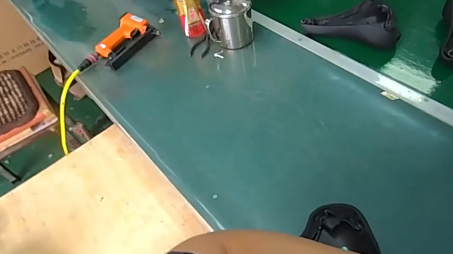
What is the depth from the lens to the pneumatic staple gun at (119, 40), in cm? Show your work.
Edge pixels: (80, 72), (143, 18)
Real size across the line of sight ≈ 24.5 cm
Size in pixels = √((143 - 80)² + (72 - 18)²) = 83 px
Focal length ≈ 310 px
Distance = focal length · real size / size in pixels = 310 · 24.5 / 83 = 91.5 cm
